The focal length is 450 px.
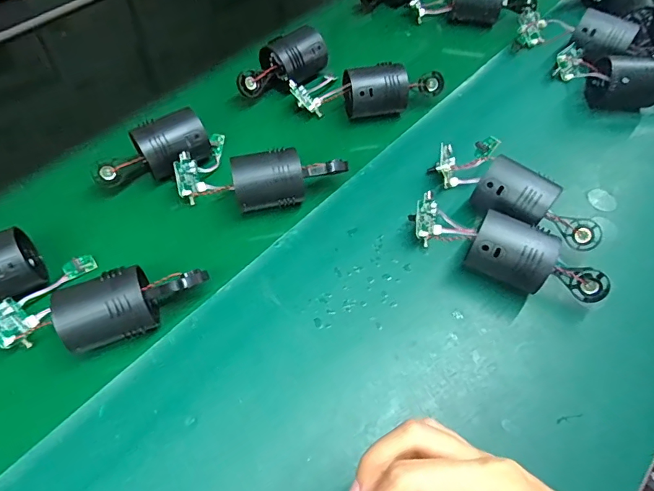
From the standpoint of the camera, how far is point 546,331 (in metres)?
0.388

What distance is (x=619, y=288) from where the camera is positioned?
16.24 inches

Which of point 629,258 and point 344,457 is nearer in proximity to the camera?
point 344,457

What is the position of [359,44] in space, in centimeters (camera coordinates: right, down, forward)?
(5.3, -32.7, 73.0)

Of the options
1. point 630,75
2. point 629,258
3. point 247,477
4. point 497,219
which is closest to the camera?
point 247,477

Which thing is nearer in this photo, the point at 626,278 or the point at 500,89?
the point at 626,278

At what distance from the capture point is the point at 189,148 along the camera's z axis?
46.0cm

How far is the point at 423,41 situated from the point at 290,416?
23.00 inches

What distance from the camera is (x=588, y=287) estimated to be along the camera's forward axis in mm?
376

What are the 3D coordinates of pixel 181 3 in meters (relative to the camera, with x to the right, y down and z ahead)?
(-0.271, -0.449, 0.840)

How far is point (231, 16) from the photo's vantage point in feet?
3.036

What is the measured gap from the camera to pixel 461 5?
0.621m

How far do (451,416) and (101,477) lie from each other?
0.259 meters

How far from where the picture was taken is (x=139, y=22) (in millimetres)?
809

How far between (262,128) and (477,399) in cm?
39.0

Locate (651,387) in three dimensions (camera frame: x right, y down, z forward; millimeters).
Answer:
(270, 118, 366)

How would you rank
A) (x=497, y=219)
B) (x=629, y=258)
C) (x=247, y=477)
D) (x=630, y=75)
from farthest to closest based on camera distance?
(x=630, y=75) > (x=629, y=258) > (x=497, y=219) > (x=247, y=477)

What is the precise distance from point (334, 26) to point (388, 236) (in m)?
0.461

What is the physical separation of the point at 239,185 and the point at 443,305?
216 millimetres

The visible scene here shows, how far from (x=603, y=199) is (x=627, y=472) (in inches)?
10.75

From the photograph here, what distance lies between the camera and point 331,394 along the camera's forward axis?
0.353 m

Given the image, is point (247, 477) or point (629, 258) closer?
point (247, 477)

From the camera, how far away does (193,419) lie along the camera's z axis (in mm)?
340
